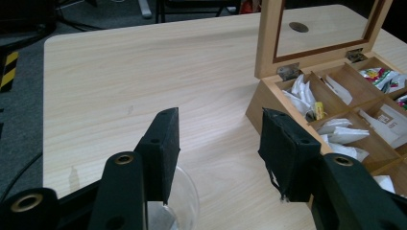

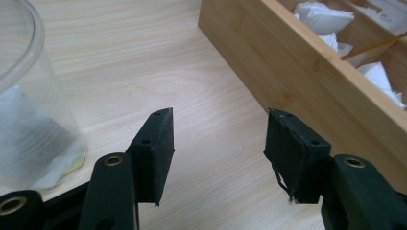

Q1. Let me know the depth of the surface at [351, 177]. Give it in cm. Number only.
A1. 6.1

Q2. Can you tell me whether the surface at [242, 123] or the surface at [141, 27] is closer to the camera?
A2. surface at [242, 123]

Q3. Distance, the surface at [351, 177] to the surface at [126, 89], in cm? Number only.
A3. 16.9

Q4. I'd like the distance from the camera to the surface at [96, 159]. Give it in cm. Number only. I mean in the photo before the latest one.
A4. 25.5

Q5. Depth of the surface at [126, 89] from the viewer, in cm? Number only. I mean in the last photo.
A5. 18.2

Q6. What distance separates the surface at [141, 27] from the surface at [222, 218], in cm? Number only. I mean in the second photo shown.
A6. 20.9

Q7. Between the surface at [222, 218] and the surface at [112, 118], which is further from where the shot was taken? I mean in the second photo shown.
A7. surface at [112, 118]

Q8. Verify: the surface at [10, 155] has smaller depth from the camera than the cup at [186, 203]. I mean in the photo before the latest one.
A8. No.

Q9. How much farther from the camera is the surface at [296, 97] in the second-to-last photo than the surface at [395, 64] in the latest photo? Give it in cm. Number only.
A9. 10.5

